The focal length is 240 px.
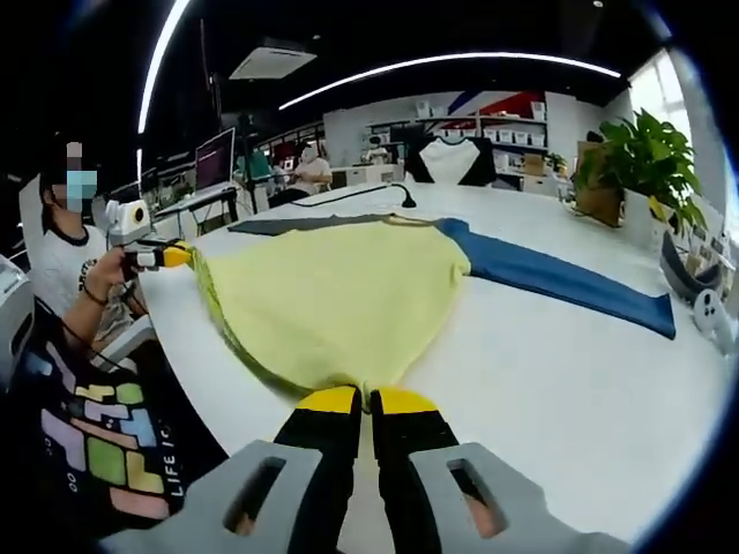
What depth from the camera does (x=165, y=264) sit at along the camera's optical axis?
0.275 meters

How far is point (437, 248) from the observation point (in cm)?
33.3

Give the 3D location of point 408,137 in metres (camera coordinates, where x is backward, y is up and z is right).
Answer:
(-3.549, 2.297, 0.693)

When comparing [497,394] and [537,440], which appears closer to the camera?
[537,440]

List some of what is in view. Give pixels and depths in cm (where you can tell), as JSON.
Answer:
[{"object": "black cable", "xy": [409, 202]}, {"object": "garment", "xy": [335, 300], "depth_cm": 23.3}, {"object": "potted plant", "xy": [648, 172]}, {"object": "person", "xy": [68, 300]}]

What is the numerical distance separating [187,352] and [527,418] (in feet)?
0.923

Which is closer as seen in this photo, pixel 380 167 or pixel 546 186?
pixel 546 186

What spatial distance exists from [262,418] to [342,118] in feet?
23.529

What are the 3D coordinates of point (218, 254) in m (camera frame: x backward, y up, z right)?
(-0.436, 0.044, -0.305)

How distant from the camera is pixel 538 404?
110 mm

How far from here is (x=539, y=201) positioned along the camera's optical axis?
686 millimetres

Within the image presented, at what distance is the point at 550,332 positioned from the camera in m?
0.163

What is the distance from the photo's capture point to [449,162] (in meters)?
1.076

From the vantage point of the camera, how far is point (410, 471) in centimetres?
4.9

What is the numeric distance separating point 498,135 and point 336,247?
5.020m

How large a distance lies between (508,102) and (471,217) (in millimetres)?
5152

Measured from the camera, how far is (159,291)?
0.310m

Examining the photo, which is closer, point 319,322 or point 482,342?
point 482,342
